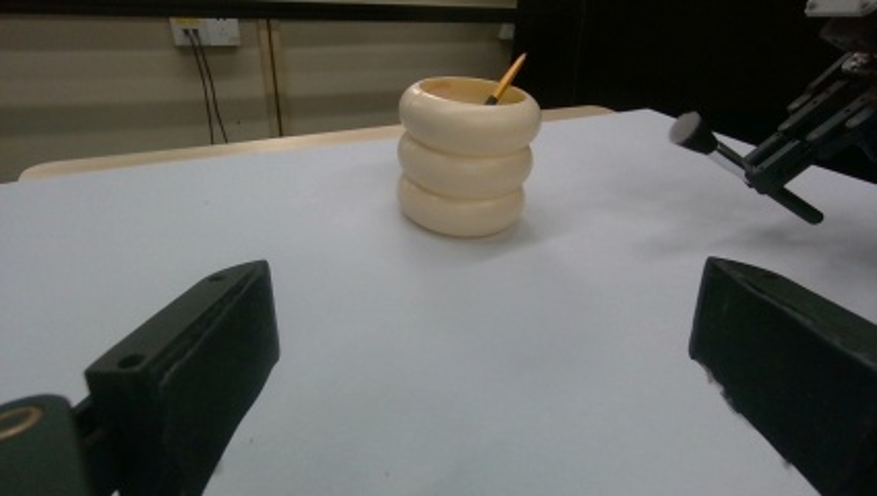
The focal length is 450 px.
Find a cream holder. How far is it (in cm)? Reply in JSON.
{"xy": [464, 141], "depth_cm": 29.2}
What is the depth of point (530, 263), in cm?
31.6
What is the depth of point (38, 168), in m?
0.460
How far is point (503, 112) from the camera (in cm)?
29.1
